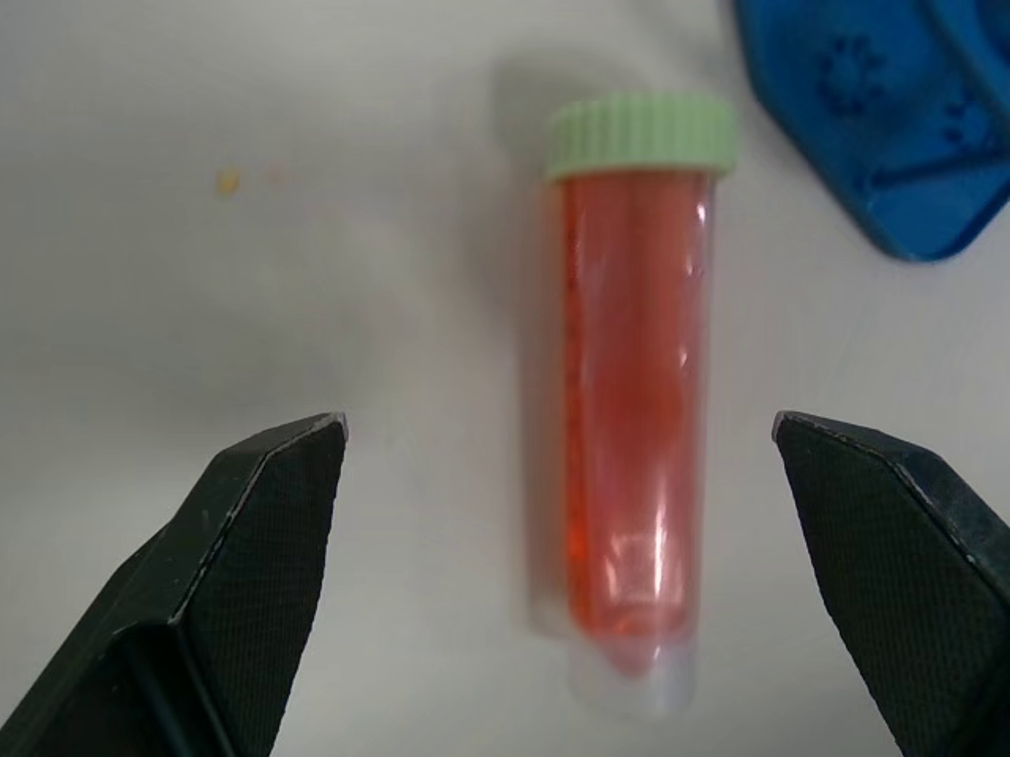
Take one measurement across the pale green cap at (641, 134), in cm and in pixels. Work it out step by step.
Actual size ≈ 1.4 cm
Edges: (640, 93), (642, 168)
Size in the image = √((642 − 640)² + (168 − 93)²) = 75 px
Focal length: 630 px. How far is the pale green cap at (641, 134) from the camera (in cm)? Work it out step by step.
Distance = focal length × actual size / size in the image = 630 × 1.4 / 75 = 11.8 cm
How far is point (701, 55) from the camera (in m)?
0.14
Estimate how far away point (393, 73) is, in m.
0.12
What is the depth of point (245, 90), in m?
0.12
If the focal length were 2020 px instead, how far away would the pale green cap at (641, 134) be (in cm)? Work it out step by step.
Distance = focal length × actual size / size in the image = 2020 × 1.4 / 75 = 37.7 cm
